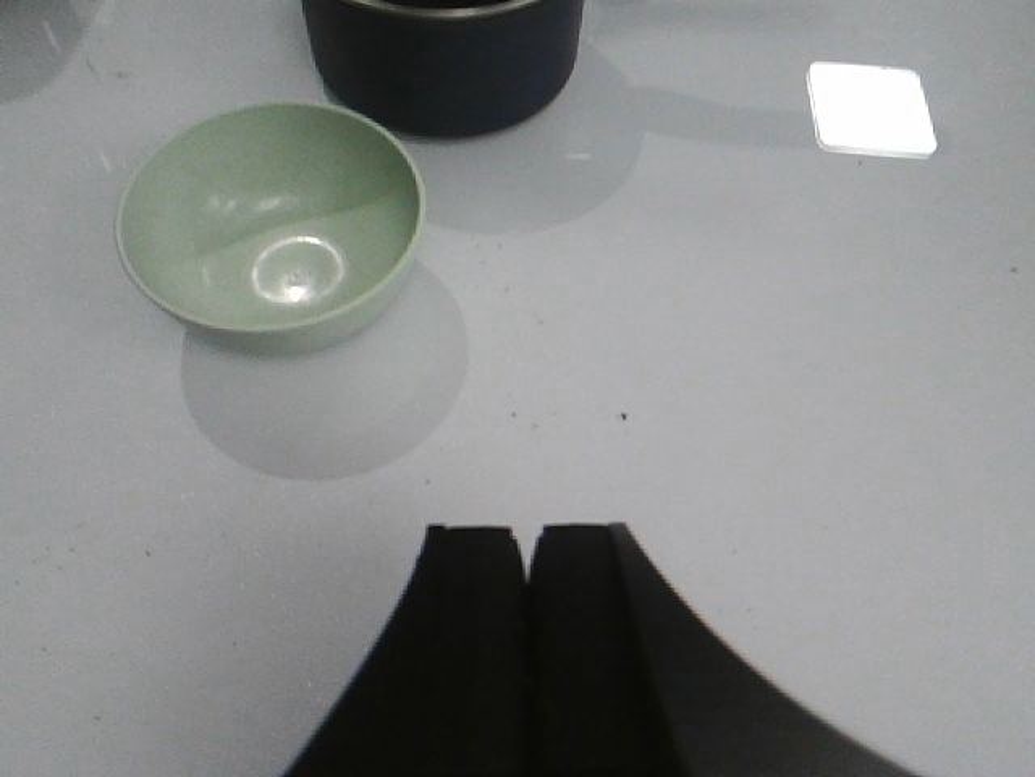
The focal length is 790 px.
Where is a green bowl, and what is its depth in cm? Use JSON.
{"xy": [267, 227], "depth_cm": 43.0}
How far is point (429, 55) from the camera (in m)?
0.409
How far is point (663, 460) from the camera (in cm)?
37.1
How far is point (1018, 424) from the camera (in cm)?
39.1
